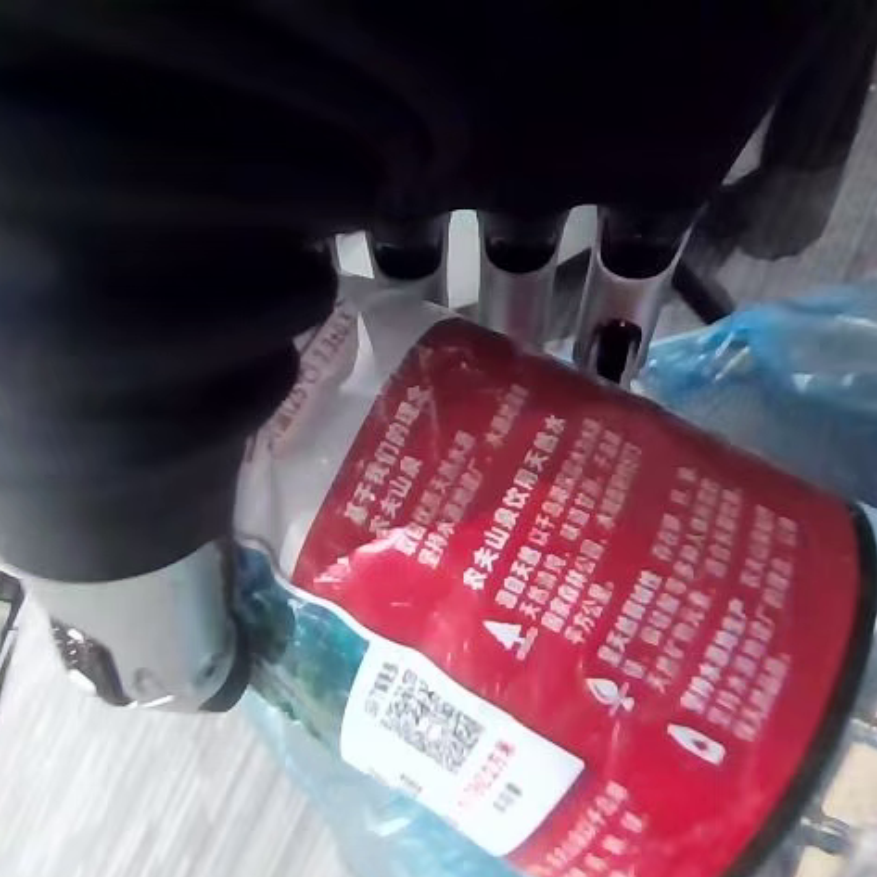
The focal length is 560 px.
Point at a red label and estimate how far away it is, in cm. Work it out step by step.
Position in the image: (625, 583)
Opposite edges: (325, 502), (807, 752)
Apparent size = √((807 − 325)² + (752 − 502)²) = 543 px
Actual size ≈ 6.8 cm
Depth = focal length × actual size ÷ apparent size = 560 × 6.8 ÷ 543 = 7.0 cm
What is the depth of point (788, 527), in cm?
7.1
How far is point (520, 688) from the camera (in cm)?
7.3
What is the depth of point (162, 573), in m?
0.071
